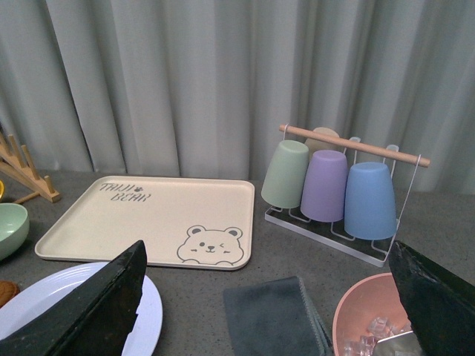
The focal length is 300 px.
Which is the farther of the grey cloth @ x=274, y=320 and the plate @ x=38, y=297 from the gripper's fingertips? The plate.
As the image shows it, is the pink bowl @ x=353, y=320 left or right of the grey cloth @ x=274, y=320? Right.
